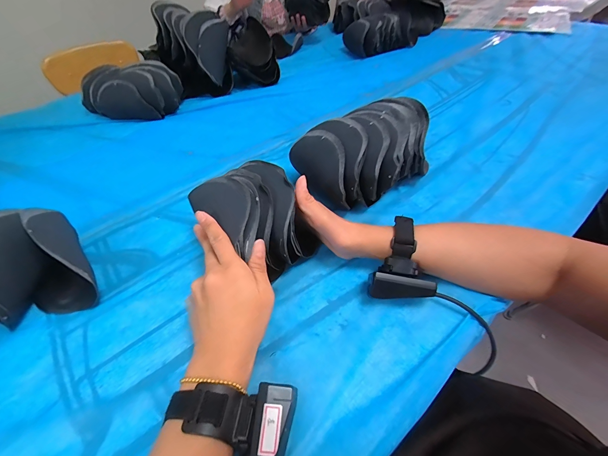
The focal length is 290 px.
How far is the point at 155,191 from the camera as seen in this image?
1.733ft

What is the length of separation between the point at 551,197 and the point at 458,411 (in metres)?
0.36

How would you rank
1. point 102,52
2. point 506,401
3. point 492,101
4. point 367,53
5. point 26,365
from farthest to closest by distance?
point 102,52 > point 367,53 > point 492,101 > point 506,401 > point 26,365

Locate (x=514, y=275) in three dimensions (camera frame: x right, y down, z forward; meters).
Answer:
(0.221, 0.050, 0.300)

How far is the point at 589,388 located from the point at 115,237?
1400 mm

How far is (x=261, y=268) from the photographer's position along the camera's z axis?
0.30 m

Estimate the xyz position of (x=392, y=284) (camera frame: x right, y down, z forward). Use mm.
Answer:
(97, 62, 315)

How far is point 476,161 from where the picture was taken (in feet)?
1.70

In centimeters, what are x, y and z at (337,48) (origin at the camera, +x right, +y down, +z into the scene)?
(13.0, -70.3, 111.7)

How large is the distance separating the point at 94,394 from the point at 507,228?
476mm

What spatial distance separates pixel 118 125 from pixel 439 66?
937 mm

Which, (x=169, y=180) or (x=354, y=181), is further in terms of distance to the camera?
(x=169, y=180)

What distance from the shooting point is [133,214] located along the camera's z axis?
1.602ft

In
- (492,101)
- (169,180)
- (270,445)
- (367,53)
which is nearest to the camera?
(270,445)

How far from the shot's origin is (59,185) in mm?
556

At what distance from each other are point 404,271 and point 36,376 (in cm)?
41.6

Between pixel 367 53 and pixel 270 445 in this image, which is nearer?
pixel 270 445

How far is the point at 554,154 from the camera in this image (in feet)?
1.69

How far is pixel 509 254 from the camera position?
11.66 inches

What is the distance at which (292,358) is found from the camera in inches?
11.68

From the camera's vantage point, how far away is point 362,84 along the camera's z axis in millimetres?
818

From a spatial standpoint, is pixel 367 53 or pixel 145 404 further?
pixel 367 53

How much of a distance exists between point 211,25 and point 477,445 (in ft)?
3.23
